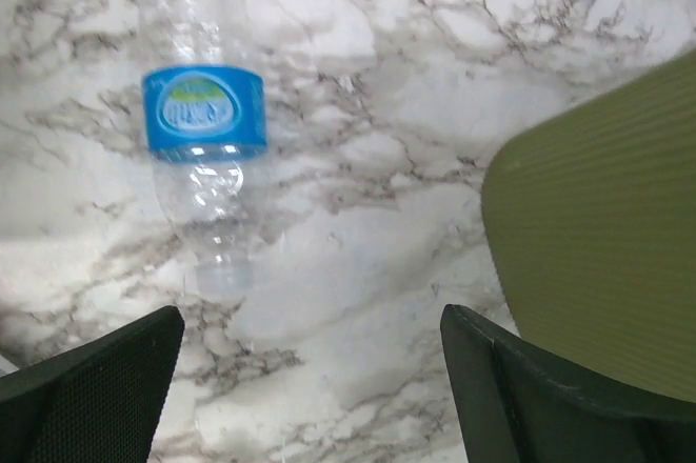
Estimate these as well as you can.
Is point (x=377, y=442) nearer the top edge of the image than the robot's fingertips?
No.
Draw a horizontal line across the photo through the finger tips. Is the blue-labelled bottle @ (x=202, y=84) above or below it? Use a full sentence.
In the photo, the blue-labelled bottle @ (x=202, y=84) is above the finger tips.
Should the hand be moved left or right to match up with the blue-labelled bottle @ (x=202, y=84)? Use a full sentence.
With respect to the fingers, the blue-labelled bottle @ (x=202, y=84) is located on the left.
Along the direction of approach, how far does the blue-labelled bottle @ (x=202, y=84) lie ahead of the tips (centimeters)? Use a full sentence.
In the gripper's forward direction, the gap from the tips to the blue-labelled bottle @ (x=202, y=84) measures 12.9 centimeters.
